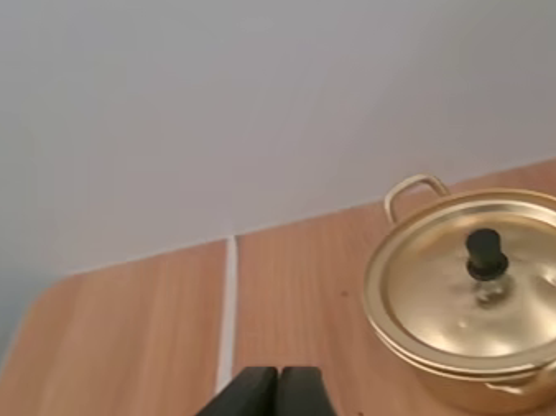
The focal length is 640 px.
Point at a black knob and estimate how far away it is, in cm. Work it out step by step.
Pixel: (489, 263)
Edge pixels: (486, 229), (486, 280)
Apparent span = 280 - 229 = 51 px
True span: about 3.3 cm
Distance = focal length * true span / apparent span = 640 * 3.3 / 51 = 41.4 cm
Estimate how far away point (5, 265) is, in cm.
64.2
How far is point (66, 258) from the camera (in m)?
0.64
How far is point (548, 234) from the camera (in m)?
0.44
